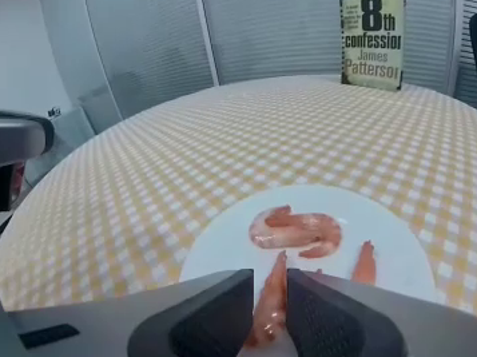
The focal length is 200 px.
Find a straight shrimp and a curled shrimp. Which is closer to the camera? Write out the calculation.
Straight shrimp: pixel (365, 262), depth ≈ 11.0 cm
Curled shrimp: pixel (298, 227), depth ≈ 14.0 cm
Compare the depths: 11.0 < 14.0
Closer: straight shrimp
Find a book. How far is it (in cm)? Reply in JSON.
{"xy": [372, 38], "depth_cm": 41.1}
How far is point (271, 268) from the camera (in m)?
0.118
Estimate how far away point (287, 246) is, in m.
0.130
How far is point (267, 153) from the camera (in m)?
0.255
